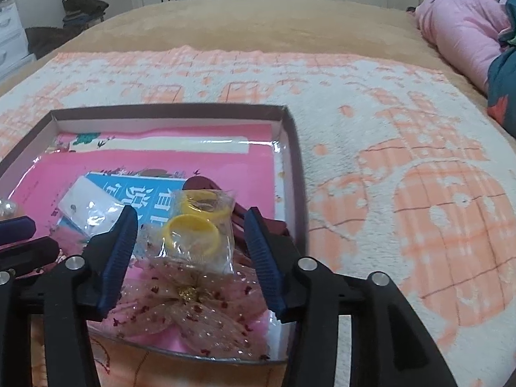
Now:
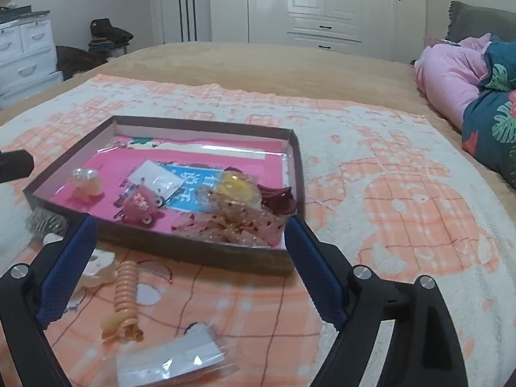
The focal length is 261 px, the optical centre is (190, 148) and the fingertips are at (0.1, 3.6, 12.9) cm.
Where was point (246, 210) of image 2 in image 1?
[208, 275]
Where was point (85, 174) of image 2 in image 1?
[3, 209]
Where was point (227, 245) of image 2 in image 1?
[175, 351]
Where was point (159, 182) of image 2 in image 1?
[94, 209]
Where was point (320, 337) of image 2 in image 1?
out of view
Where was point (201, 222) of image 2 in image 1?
[135, 299]
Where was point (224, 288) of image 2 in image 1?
[178, 386]
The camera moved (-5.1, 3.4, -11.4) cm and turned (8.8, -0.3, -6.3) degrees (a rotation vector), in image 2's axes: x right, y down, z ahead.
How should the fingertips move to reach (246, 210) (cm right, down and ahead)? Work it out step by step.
Match in image 1: (208, 275)
Lens distortion: noticeable, but triangulation still works here
Corrected for the turn = (208, 275) rotated by (-8.8, 0.3, 6.3) degrees = (193, 330)
Shift in y = 330 − 210 = 120 px
Pixels from centre = 330 − 148 = 182 px
Depth = (focal length × move down − pixels from centre × move ahead) / shift = (261 × 3.4 − 182 × (-11.4)) / 120 = (887.4 − (-2074.8)) / 120 = 2962.2 / 120 = 24.7 cm
Right of the camera ≈ 5.5 cm
Down from the camera ≈ 6.0 cm
From the fingertips = (right, down, depth) − fingertips = (5.5, 6.0, 24.7) − (0.1, 3.6, 12.9) = (5.4, 2.4, 11.8) cm
Between the fingers? no
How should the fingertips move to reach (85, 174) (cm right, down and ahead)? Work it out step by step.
Match in image 1: (3, 209)
Lens distortion: too large to triangulate
Depth by eye ≈ 29.5 cm
Right of the camera ≈ -12.6 cm
Down from the camera ≈ 3.1 cm
From the fingertips = (right, down, depth) − fingertips = (-12.6, 3.1, 29.5) − (0.1, 3.6, 12.9) = (-12.7, -0.5, 16.6) cm
Between the fingers? no
